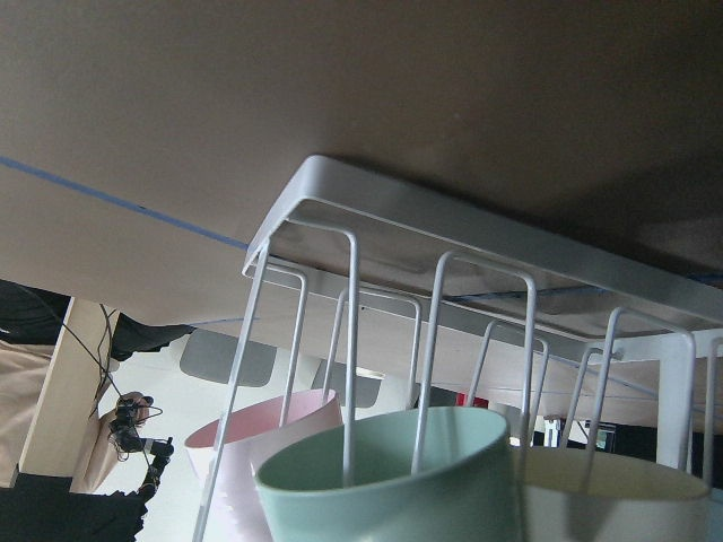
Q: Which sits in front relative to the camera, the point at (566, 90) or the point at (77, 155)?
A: The point at (566, 90).
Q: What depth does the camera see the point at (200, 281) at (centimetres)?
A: 37.6cm.
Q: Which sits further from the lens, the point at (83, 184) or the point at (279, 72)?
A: The point at (83, 184).
